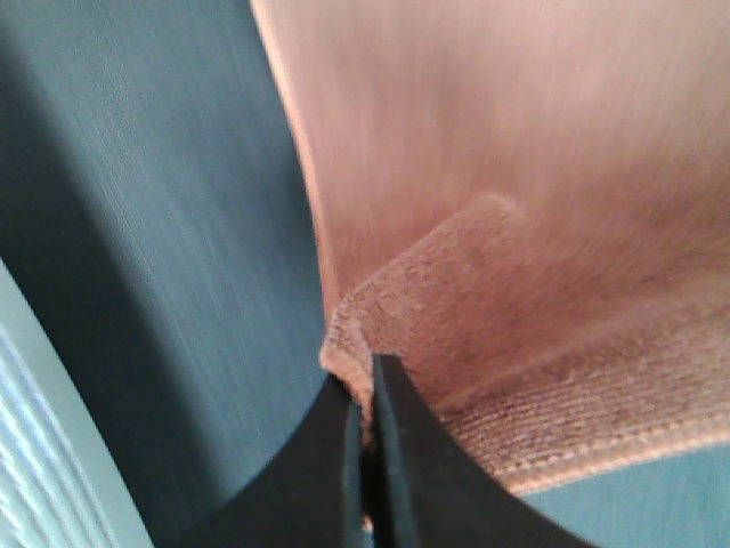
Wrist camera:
Input: what is distance of pixel column 148, row 120 to the camera
[1] 22.7 centimetres [2] 33.7 centimetres
Output: 1
Input: Determine whether pixel column 181, row 327 is located at a distance greater than 39 centimetres from the camera.
[1] Yes [2] No
Output: 2
Input: Could you estimate how far pixel column 17, row 201 is from the camera?
[1] 14.1 centimetres [2] 62.6 centimetres [3] 38.1 centimetres [4] 23.1 centimetres
Output: 4
Input: Depth estimate for pixel column 691, row 468, please.
[1] 25.6 centimetres [2] 97.7 centimetres [3] 50.0 centimetres
Output: 1
Input: Estimate the real-world distance between pixel column 148, row 120 and pixel column 240, row 170.
[1] 8.4 centimetres [2] 4.1 centimetres [3] 1.0 centimetres [4] 2.0 centimetres
Output: 2
Input: Give me the depth of pixel column 104, row 445.
[1] 35.3 centimetres [2] 24.9 centimetres [3] 17.5 centimetres [4] 50.0 centimetres
Output: 2
Input: Tell me the distance between pixel column 104, row 445 and pixel column 126, row 22.
[1] 4.4 centimetres [2] 8.9 centimetres [3] 17.8 centimetres [4] 2.2 centimetres
Output: 3
Input: distance camera pixel column 126, row 22
[1] 6.1 centimetres [2] 11.6 centimetres [3] 22.1 centimetres [4] 42.1 centimetres
Output: 3
